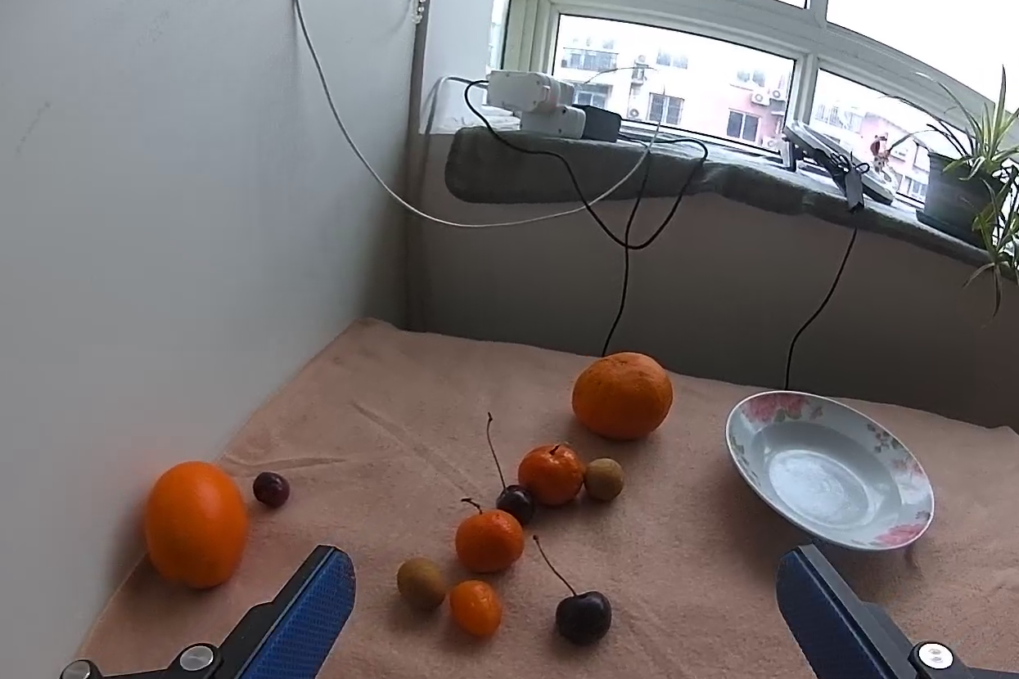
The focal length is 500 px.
the small orange fruit at <551, 471> physical width: 3.9 cm
camera range to the big orange at <196, 519>: 20.2 cm
